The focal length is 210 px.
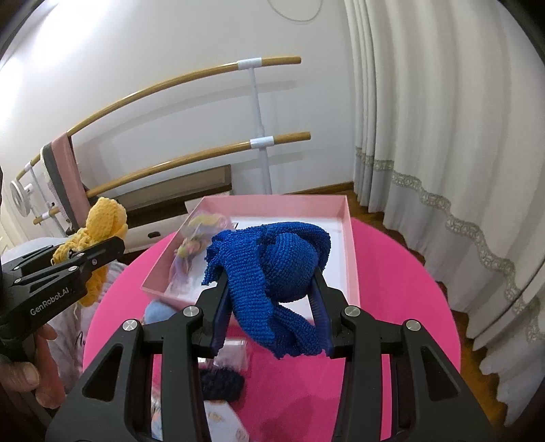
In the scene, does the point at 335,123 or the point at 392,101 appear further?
the point at 335,123

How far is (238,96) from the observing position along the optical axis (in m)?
1.18

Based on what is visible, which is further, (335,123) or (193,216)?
(335,123)

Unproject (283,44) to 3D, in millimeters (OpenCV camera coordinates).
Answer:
(88, -1131, 998)

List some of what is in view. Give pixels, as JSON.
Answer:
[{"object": "open pink box", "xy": [351, 258]}, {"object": "clear packet", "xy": [235, 350]}]

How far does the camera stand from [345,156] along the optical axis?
1.62 m

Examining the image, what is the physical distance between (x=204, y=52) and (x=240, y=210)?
120.1 cm

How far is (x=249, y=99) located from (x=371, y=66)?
0.79 metres

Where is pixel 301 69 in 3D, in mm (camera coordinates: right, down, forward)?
(212, -1005, 1137)

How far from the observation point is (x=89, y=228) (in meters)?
0.13

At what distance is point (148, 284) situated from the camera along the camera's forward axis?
252 millimetres

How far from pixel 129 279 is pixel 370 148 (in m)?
1.39

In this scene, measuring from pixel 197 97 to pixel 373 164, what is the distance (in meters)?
1.24

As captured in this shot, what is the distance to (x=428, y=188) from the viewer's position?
2.672 ft

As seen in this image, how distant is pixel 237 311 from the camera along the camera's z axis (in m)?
0.09

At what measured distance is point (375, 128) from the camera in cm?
110.1

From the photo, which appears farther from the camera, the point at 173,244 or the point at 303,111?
the point at 303,111

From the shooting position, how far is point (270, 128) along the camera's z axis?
1.37 metres
